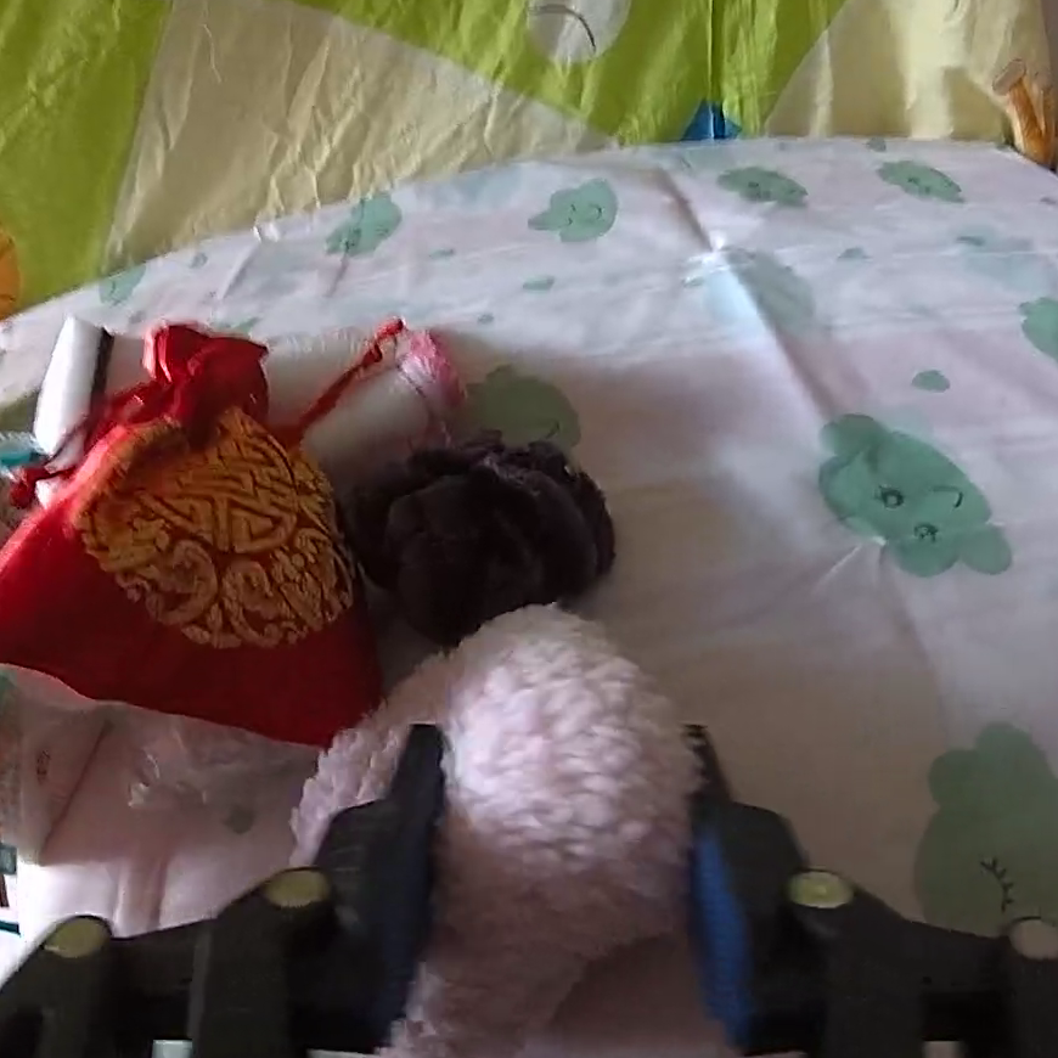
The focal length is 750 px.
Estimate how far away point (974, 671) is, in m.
0.141
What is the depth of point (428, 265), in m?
0.325
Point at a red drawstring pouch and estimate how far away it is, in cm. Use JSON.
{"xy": [187, 575], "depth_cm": 11.9}
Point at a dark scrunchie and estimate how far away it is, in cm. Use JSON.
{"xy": [478, 532], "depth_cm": 15.4}
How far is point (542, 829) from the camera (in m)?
0.092
